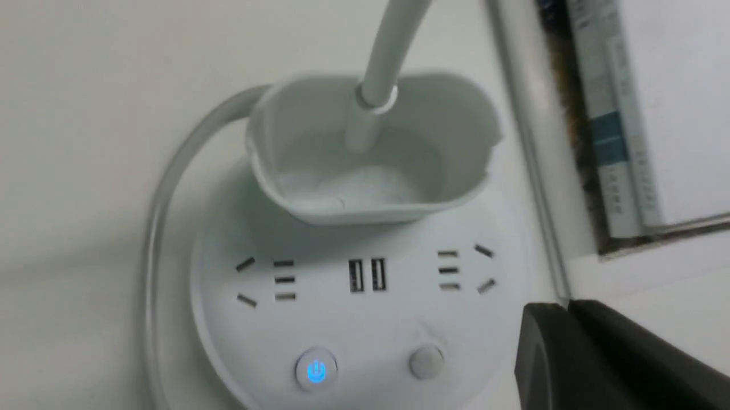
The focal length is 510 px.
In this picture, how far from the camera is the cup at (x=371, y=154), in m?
Around 0.20 metres.
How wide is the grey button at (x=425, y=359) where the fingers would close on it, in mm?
Around 13 millimetres.
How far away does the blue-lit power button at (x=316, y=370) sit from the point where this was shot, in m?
Around 0.19 metres.
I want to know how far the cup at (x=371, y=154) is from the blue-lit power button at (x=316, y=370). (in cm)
Around 8 centimetres.
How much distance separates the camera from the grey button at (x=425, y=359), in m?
Around 0.20 metres.
